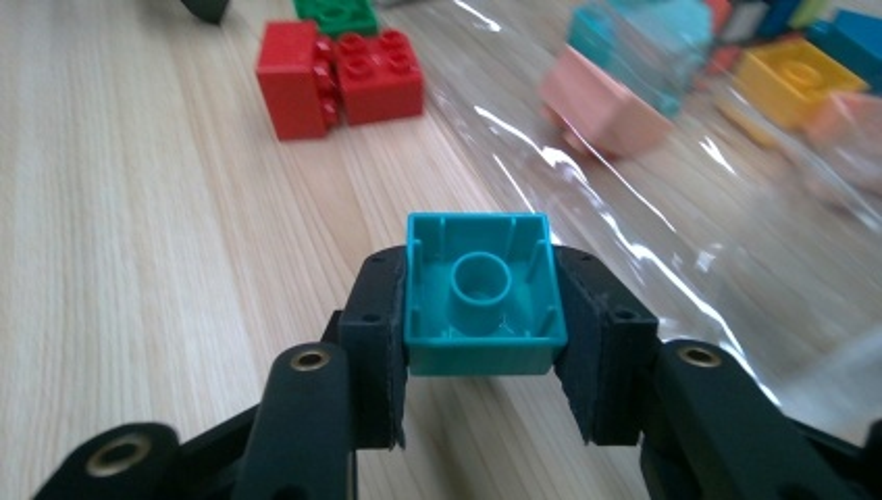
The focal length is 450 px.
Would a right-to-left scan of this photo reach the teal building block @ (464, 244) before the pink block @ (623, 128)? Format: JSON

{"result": "no"}

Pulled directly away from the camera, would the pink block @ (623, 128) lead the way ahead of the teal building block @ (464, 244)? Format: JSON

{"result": "yes"}

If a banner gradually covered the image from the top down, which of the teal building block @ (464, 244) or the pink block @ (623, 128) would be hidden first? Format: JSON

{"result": "the pink block"}

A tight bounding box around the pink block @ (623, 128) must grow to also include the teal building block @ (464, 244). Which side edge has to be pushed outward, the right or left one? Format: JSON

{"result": "left"}

